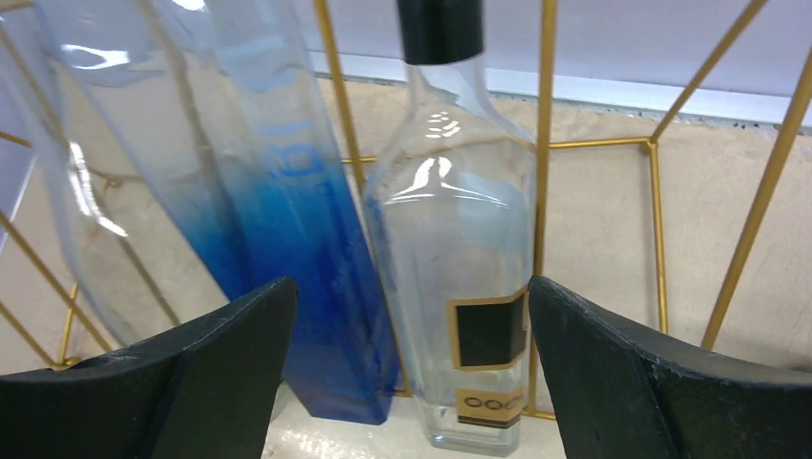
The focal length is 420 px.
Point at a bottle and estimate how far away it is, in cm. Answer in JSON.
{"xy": [449, 195], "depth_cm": 15.3}
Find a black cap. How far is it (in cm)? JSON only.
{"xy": [440, 23], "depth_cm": 13.2}
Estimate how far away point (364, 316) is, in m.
0.229
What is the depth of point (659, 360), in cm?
7.2
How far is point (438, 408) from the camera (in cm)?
23.6
